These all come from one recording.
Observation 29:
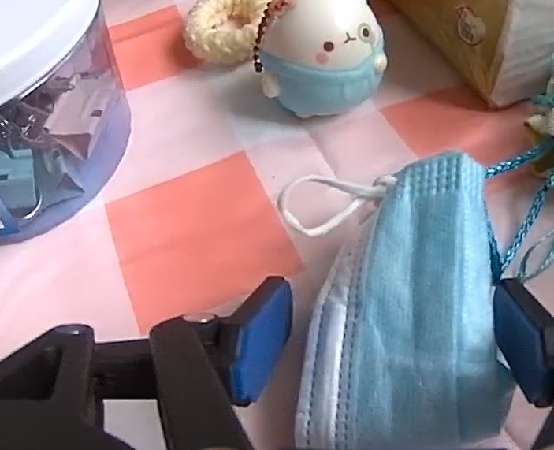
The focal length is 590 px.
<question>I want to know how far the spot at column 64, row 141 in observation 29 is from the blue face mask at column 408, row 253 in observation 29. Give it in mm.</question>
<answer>119</answer>
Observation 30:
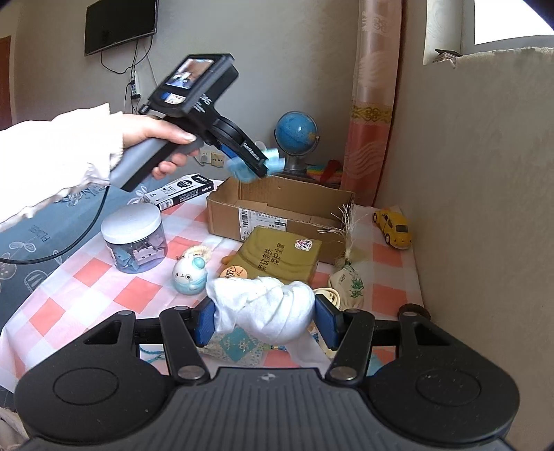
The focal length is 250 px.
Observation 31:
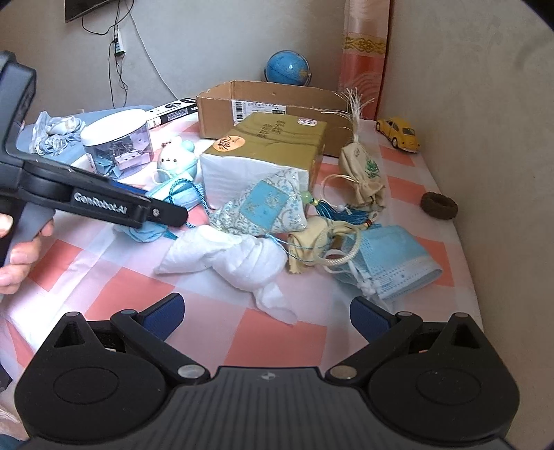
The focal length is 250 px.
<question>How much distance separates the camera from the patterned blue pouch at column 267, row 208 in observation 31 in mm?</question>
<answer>187</answer>
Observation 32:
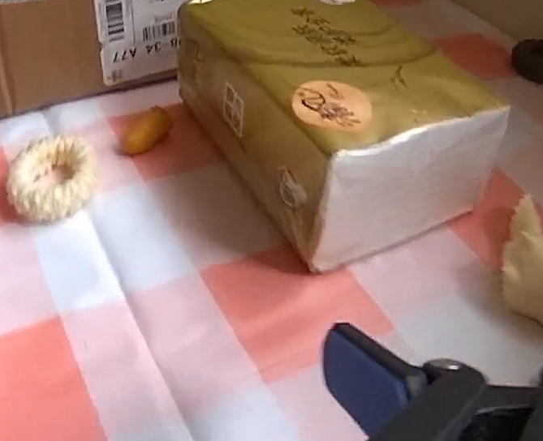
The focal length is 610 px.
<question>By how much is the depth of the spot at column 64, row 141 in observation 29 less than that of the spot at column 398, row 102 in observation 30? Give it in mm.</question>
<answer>528</answer>
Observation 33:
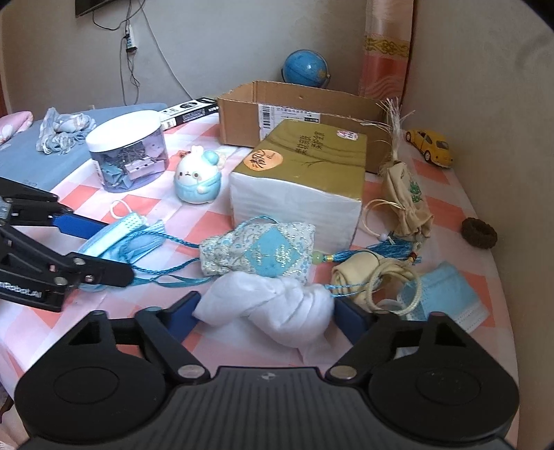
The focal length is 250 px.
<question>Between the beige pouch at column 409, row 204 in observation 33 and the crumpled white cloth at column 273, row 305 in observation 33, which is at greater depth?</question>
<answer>beige pouch</answer>
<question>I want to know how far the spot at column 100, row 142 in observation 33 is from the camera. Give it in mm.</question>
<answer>222</answer>
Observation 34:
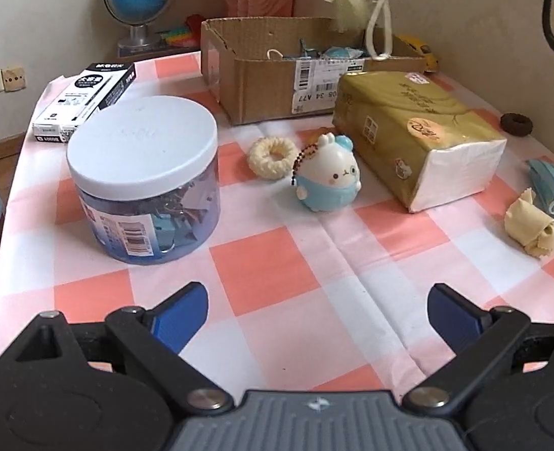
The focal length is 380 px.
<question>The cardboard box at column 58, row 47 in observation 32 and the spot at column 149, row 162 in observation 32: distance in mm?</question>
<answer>76</answer>
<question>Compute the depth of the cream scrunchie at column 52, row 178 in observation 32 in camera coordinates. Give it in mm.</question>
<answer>257</answer>
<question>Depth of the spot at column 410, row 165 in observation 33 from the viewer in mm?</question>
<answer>326</answer>
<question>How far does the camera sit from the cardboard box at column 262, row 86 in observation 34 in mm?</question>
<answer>326</answer>
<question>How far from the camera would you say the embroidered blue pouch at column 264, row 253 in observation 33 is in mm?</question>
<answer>171</answer>
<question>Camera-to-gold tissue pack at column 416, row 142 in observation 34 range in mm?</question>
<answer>249</answer>
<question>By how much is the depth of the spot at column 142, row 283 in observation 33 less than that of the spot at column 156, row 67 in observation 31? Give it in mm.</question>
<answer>1015</answer>
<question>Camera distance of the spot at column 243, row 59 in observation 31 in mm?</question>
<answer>1110</answer>
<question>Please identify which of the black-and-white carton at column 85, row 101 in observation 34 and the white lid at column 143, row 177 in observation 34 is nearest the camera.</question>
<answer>white lid</answer>
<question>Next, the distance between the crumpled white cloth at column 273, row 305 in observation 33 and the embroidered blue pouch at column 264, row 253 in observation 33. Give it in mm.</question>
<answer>44</answer>
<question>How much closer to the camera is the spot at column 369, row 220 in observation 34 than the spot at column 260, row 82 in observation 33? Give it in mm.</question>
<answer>109</answer>
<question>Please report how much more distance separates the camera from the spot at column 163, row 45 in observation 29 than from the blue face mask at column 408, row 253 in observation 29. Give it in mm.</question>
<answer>124</answer>
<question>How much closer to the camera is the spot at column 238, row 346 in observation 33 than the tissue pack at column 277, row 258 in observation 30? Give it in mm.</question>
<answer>157</answer>
